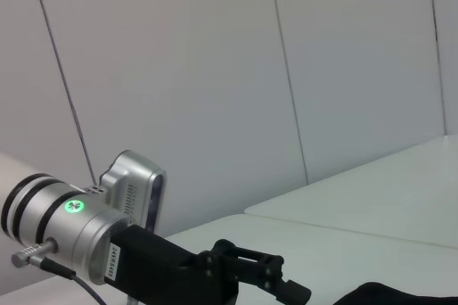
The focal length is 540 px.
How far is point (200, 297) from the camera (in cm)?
38.3
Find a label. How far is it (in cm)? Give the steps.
Position in the image: (113, 256)
Opposite edges: (109, 278), (116, 245)
Size in pixels = √((116 − 109)² + (278 − 245)²) = 34 px
Actual size ≈ 2.7 cm
Depth = focal length × actual size / size in pixels = 540 × 2.7 / 34 = 42.9 cm
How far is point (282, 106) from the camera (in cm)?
102.7
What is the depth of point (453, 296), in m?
0.480
